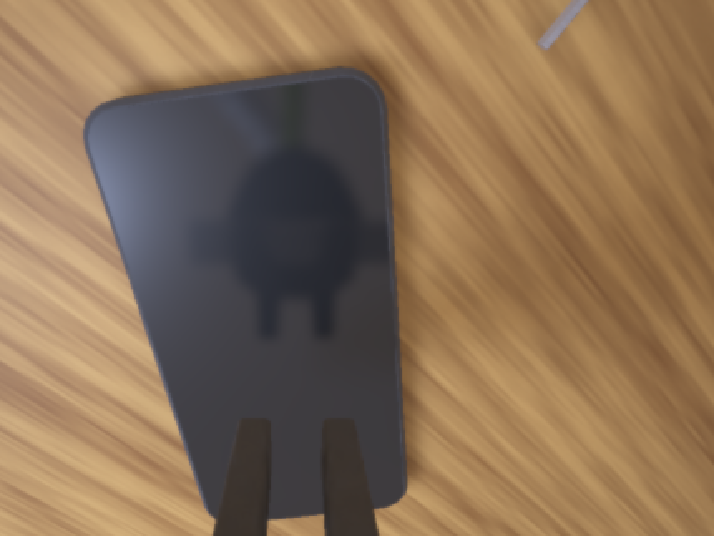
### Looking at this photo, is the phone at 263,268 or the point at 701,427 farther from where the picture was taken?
the point at 701,427

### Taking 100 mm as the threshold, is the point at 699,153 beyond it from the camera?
yes

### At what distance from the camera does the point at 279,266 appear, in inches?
about 4.8 in

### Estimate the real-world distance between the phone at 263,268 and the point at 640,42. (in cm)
about 11.3 cm

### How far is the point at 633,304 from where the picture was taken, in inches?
about 6.1 in

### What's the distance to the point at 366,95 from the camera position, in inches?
about 4.1 in

